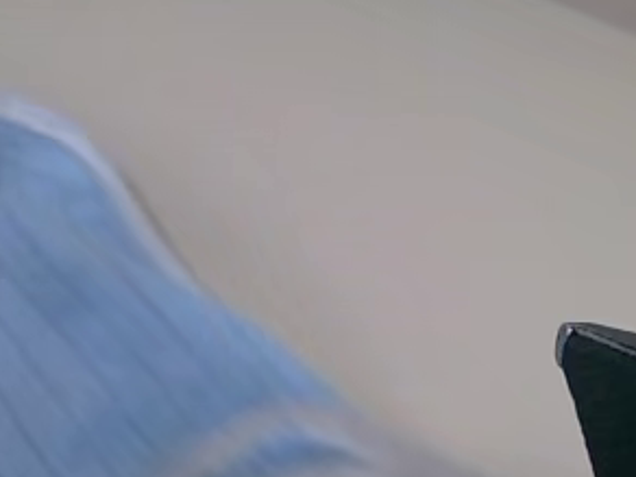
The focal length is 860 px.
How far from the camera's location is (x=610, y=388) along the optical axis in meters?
0.097

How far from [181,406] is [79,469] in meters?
0.030

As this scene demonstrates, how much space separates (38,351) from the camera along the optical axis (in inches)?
8.53

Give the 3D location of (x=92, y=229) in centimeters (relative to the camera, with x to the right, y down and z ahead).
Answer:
(-7.1, -0.3, 26.7)

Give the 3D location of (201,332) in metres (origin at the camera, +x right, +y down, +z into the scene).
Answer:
(-0.031, 0.025, 0.230)

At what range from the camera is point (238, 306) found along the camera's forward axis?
0.254 metres

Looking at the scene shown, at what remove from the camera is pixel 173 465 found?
0.188 m

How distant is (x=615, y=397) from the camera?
0.314 feet

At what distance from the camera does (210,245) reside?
0.283 meters

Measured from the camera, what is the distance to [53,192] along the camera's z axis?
10.98 inches

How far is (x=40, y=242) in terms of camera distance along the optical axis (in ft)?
0.837

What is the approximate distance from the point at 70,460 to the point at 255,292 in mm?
89

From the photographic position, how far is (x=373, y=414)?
0.216 metres

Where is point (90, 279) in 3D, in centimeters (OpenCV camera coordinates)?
(-6.5, 1.2, 24.3)
